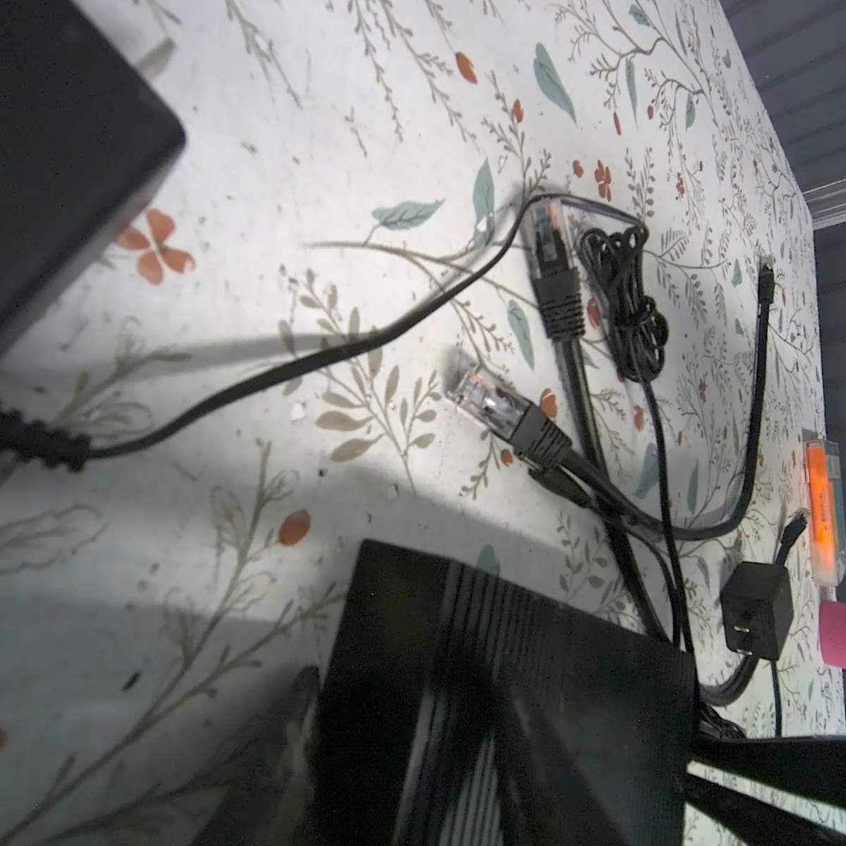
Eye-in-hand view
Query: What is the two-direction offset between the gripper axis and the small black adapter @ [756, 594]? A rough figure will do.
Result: 20 cm right, 12 cm down
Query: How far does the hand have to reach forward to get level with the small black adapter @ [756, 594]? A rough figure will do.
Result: 14 cm
